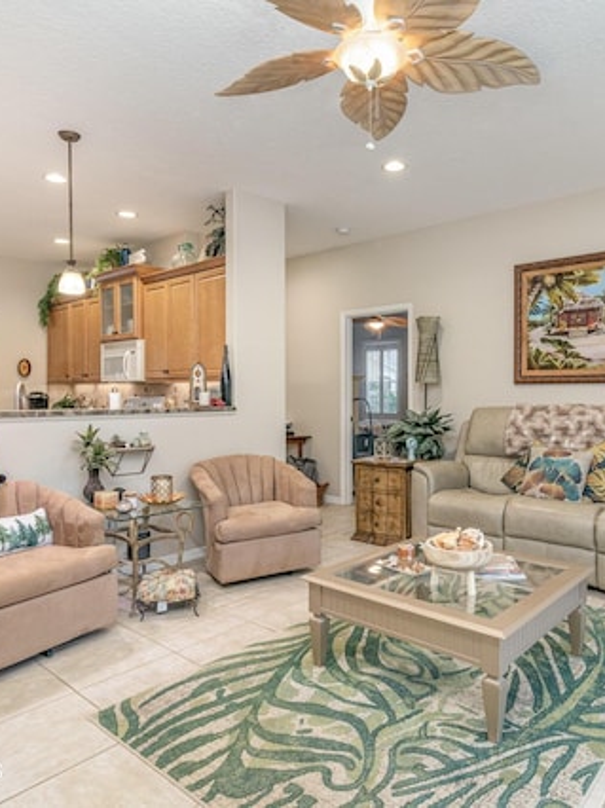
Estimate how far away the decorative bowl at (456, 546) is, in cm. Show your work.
Opposite edges: (421, 550), (493, 547)
Physical size ≈ 31.4 cm
Size in pixels = √((493 − 421)² + (550 − 547)²) = 72 px
Focal length ≈ 570 px
Distance = focal length × physical size ÷ size in pixels = 570 × 31.4 ÷ 72 = 248.6 cm
